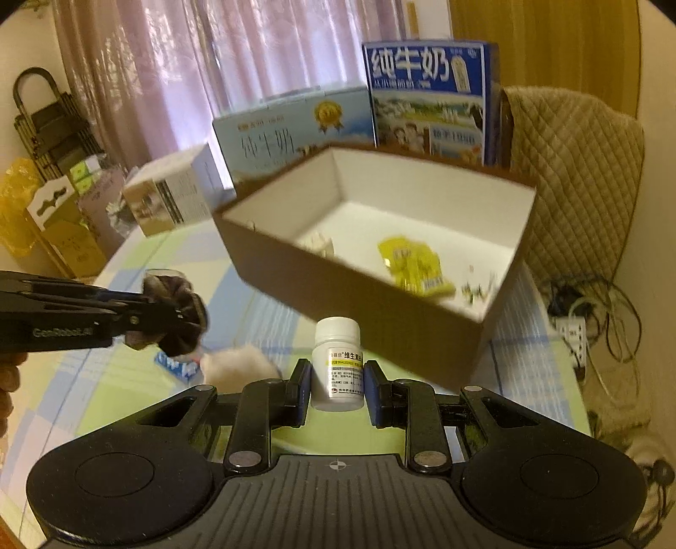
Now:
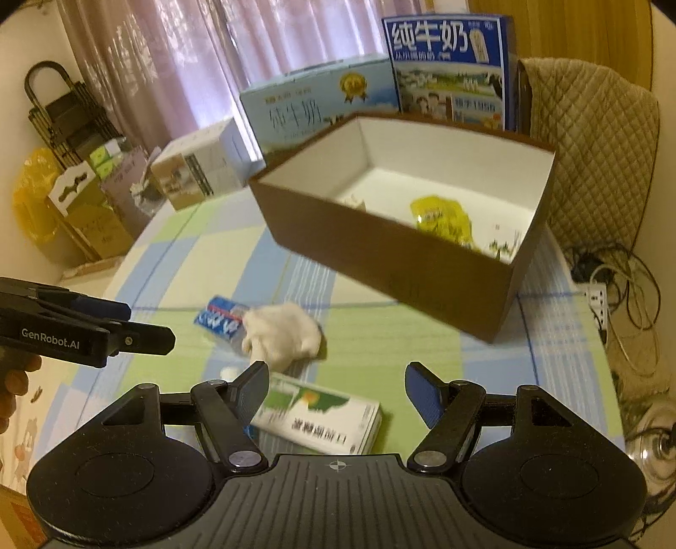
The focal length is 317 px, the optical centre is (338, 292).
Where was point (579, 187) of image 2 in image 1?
[559, 220]
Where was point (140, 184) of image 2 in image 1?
[117, 204]
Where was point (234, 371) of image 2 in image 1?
hidden
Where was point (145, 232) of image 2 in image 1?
[115, 257]
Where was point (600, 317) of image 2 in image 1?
[578, 352]
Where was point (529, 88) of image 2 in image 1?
[511, 118]
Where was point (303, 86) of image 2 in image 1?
[276, 114]
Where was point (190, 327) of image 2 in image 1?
[151, 365]
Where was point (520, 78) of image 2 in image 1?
[502, 108]
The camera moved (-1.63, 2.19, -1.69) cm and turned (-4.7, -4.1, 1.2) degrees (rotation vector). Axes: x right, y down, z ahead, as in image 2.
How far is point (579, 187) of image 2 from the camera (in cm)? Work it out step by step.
Same point in image 1: (559, 220)
Lens distortion: too large to triangulate
Estimated depth ≈ 55.1 cm
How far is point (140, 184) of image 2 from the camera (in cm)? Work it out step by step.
Same point in image 1: (117, 204)
Lens distortion: too large to triangulate
Estimated depth ≈ 105.9 cm
